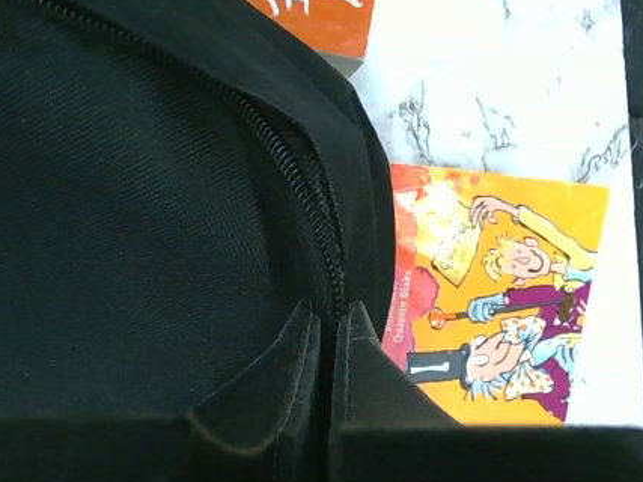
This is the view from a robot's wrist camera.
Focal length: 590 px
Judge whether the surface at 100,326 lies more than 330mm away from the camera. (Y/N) N
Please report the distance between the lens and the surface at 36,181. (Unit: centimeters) 19.6cm
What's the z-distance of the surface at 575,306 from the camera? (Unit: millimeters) 271mm
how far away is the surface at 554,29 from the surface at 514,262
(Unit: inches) 4.6in
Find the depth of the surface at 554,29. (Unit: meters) 0.278m
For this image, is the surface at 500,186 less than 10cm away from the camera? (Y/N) N
